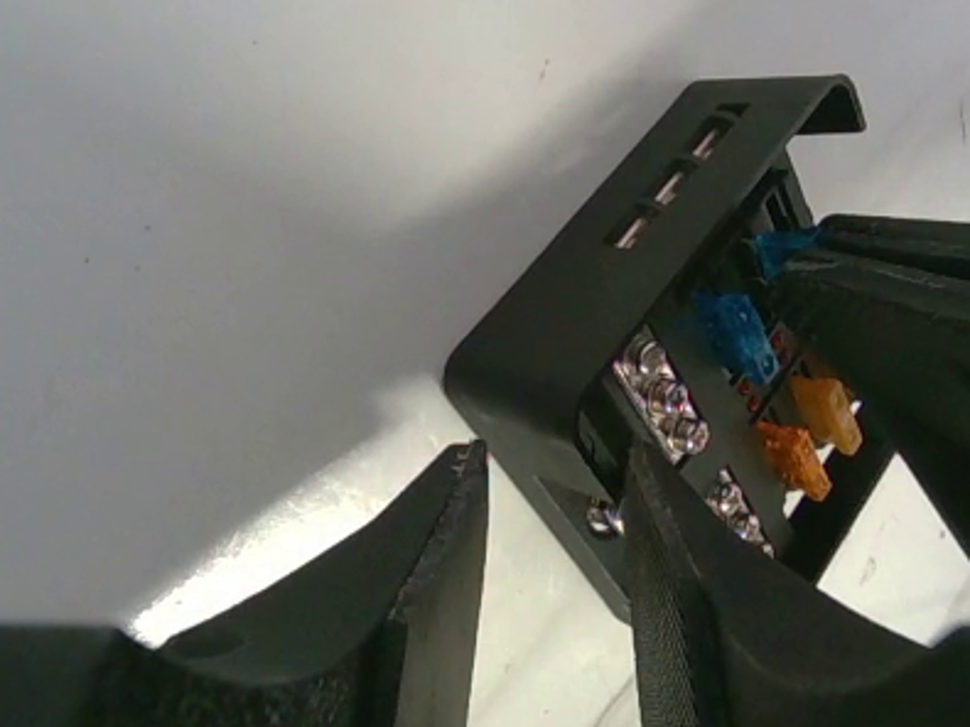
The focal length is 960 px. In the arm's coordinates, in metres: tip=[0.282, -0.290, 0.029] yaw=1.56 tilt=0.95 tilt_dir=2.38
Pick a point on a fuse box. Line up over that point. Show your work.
Fuse box: pixel (580, 298)
Spot straight below the gripper: (515, 453)
Gap right in the picture: about 0.017 m
Gap up in the picture: about 0.022 m
Picture right, in the arm's axes = (cos(yaw), sin(yaw)) = (cos(1.56), sin(1.56)) = (0.011, 1.000)
Picture up, in the arm's axes = (-sin(yaw), cos(yaw)) = (-1.000, 0.011)
Move = gap right * picture right + gap up * picture up = 0.017 * (0.011, 1.000) + 0.022 * (-1.000, 0.011) = (-0.022, 0.017) m
Goal = tip + move = (0.282, -0.290) + (-0.022, 0.017) = (0.260, -0.273) m
Length of the move = sqrt((-0.022)^2 + 0.017^2) = 0.028 m
Lined up before moving (within 0.02 m)? 0.028 >= 0.02, so no
